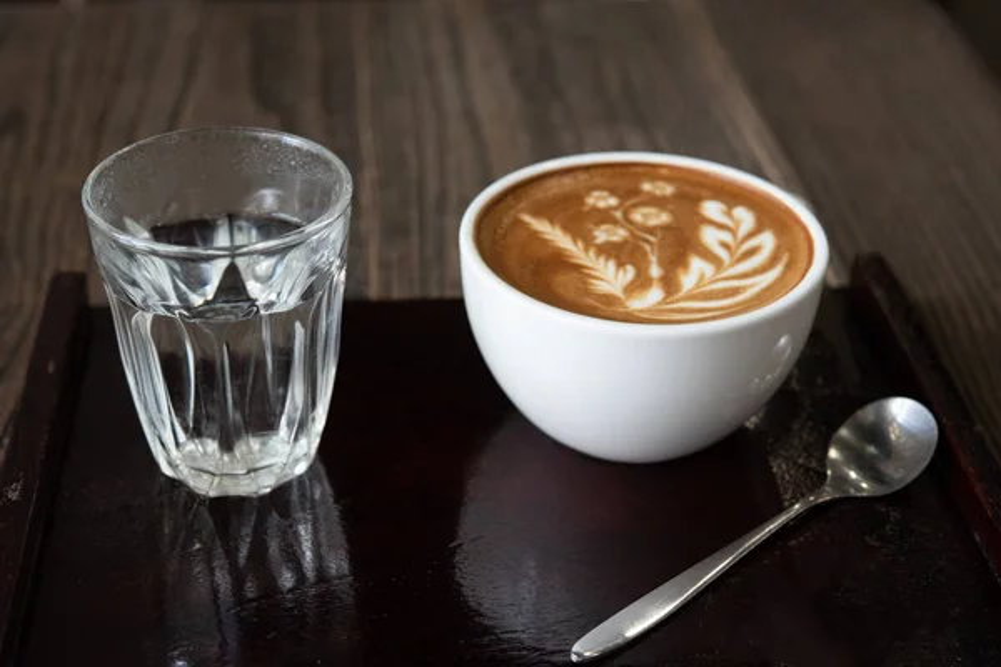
camera depth of the clear glass tumbler located at <224, 295> = 53.9 cm.
camera depth of the cup rim located at <646, 327> = 52.2 cm.
camera depth of the metal spoon located at <851, 476> = 56.2 cm.
camera depth of the white coffee cup located at <636, 359> = 52.6 cm.
camera depth of the glass rim located at <221, 252> = 50.6 cm.
camera depth of the spot at pixel <222, 531> = 54.0 cm.
depth of the spot at pixel <20, 322> = 67.4 cm.
